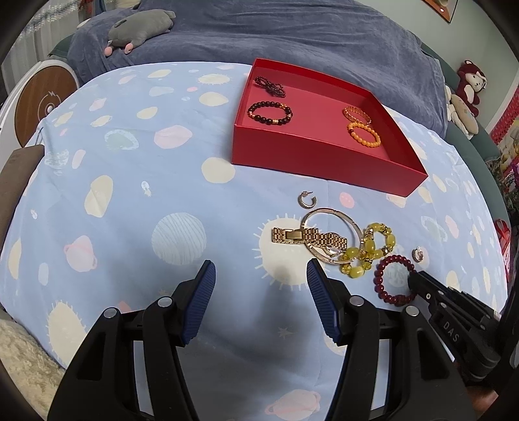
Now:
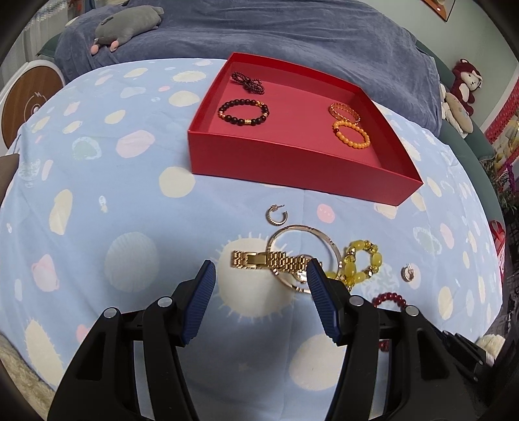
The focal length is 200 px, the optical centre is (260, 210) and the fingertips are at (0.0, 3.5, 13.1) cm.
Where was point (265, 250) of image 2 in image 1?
[300, 228]
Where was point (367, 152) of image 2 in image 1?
[378, 150]
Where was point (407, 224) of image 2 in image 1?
[415, 213]
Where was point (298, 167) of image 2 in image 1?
[325, 159]
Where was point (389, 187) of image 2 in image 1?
[398, 180]
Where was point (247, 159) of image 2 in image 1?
[283, 151]
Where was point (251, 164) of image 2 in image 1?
[285, 156]
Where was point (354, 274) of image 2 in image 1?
[373, 250]
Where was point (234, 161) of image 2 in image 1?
[272, 153]
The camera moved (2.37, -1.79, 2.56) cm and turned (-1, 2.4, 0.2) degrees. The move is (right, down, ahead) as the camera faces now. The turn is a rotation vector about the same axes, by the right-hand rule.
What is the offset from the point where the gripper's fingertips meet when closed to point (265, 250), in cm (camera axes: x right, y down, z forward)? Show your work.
In image 1: (300, 228)
Lens distortion: small
With the camera's turn undone = (300, 228) rotated by (1, -2.4, -0.2) degrees = (291, 224)
Shift in x = 291 - 265 = 26 px
Pixels from centre = 291 - 260 = 31 px
Depth = (focal length × move right - pixels from centre × move ahead) / shift = (200 × 2.37 - 31 × 2.56) / 26 = (474 - 79.36) / 26 = 394.64 / 26 = 15.2 cm
Right of the camera = (x - centre x) × depth / focal length = (265 - 260) × 15.2 / 200 = 0.4 cm
Down from the camera = (y - centre y) × depth / focal length = (250 - 210) × 15.2 / 200 = 3.0 cm
From the fingertips = (right, down, depth) - fingertips = (0.4, 3.0, 15.2) - (0.0, 3.5, 13.1) = (0.4, -0.5, 2.1) cm
Would closing now pinch that exact spot? no
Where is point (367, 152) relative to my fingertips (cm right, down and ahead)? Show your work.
In image 1: (378, 150)
Lens distortion: too large to triangulate
Estimated depth ≈ 25.0 cm
Right of the camera ≈ 15.5 cm
Down from the camera ≈ -8.4 cm
From the fingertips = (right, down, depth) - fingertips = (15.5, -8.4, 25.0) - (0.0, 3.5, 13.1) = (15.5, -11.9, 11.9) cm
Would closing now pinch that exact spot? no
